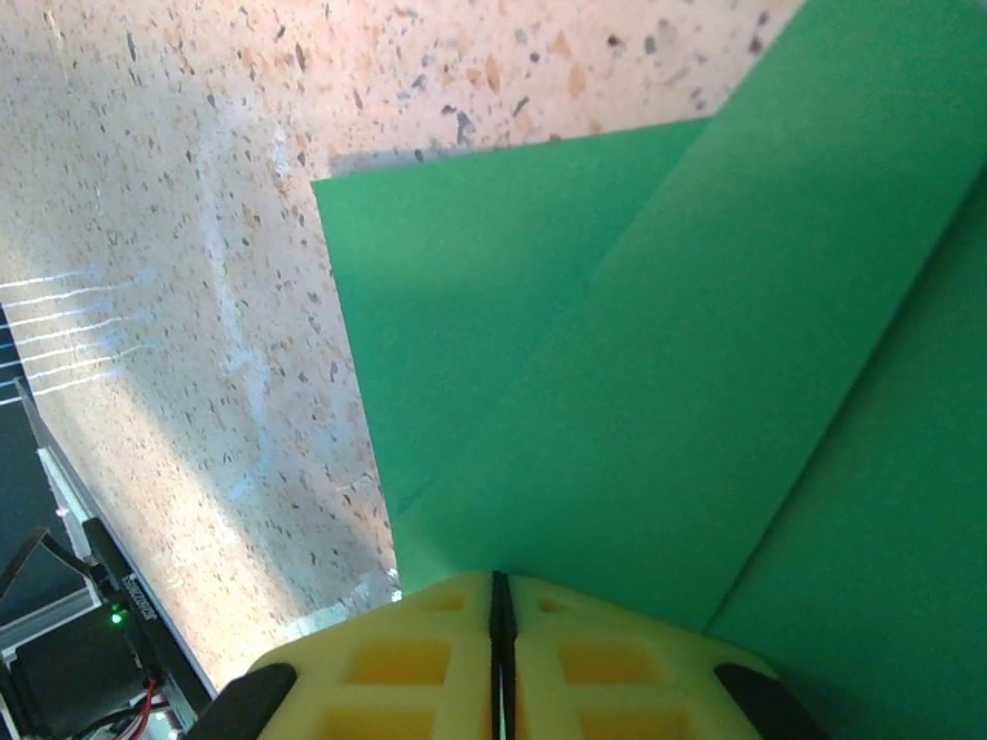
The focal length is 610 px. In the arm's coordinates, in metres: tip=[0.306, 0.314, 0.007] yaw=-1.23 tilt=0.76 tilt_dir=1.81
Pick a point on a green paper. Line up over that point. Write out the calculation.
Green paper: at (861, 594)
Spot straight below the gripper: (511, 595)
Offset right in the picture: about 0.044 m
Offset up in the picture: about 0.027 m
Picture right, in the arm's axes = (cos(yaw), sin(yaw)) = (cos(-1.23), sin(-1.23)) = (0.334, -0.942)
Picture up, in the arm's axes = (-sin(yaw), cos(yaw)) = (0.942, 0.334)
Move = offset right * picture right + offset up * picture up = 0.044 * (0.334, -0.942) + 0.027 * (0.942, 0.334) = (0.040, -0.032) m
Goal = tip + move = (0.306, 0.314) + (0.040, -0.032) = (0.346, 0.282) m
Length of the move = sqrt(0.040^2 + (-0.032)^2) = 0.051 m
Lined up before the move (within 0.02 m)? 0.051 >= 0.02, so no
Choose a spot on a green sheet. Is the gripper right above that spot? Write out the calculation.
Green sheet: at (625, 455)
Spot straight below the gripper: (511, 595)
Offset right in the picture: about 0.019 m
Offset up in the picture: about 0.033 m
Picture right, in the arm's axes = (cos(yaw), sin(yaw)) = (cos(-1.23), sin(-1.23)) = (0.334, -0.942)
Picture up, in the arm's axes = (-sin(yaw), cos(yaw)) = (0.942, 0.334)
Move = offset right * picture right + offset up * picture up = 0.019 * (0.334, -0.942) + 0.033 * (0.942, 0.334) = (0.037, -0.007) m
Goal = tip + move = (0.306, 0.314) + (0.037, -0.007) = (0.343, 0.307) m
Length of the move = sqrt(0.037^2 + (-0.007)^2) = 0.038 m
Lined up (within 0.02 m)? 0.038 >= 0.02, so no
